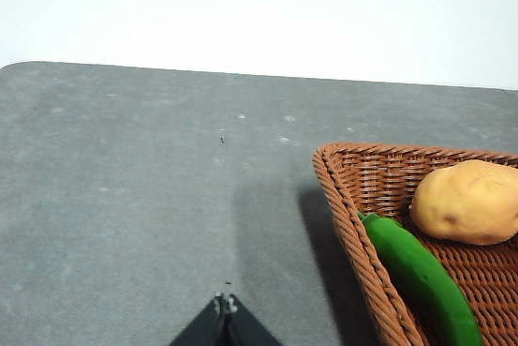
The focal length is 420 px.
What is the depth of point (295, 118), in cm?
58.0
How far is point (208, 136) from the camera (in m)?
0.510
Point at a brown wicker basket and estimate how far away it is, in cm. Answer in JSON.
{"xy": [366, 177], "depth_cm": 36.9}
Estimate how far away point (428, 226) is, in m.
0.326
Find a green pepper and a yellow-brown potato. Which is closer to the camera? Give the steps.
Green pepper: pixel (417, 273), depth ≈ 26.7 cm
Yellow-brown potato: pixel (465, 203), depth ≈ 30.6 cm
Depths: 26.7 < 30.6
Closer: green pepper
